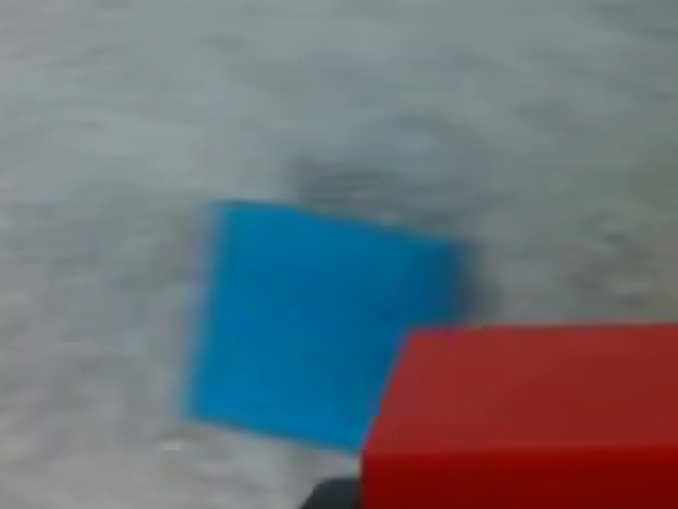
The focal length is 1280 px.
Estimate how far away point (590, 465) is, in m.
0.097
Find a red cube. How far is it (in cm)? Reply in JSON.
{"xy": [611, 484], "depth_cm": 9.7}
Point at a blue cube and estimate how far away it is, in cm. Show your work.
Pixel: (315, 322)
Opposite edges: (303, 443), (350, 220)
Span in pixels = √((350 − 303)² + (443 − 220)²) = 228 px
Actual span ≈ 4.5 cm
Depth = focal length × actual span ÷ span in pixels = 1280 × 4.5 ÷ 228 = 25.3 cm
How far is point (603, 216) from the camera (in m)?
0.260
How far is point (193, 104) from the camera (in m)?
0.268
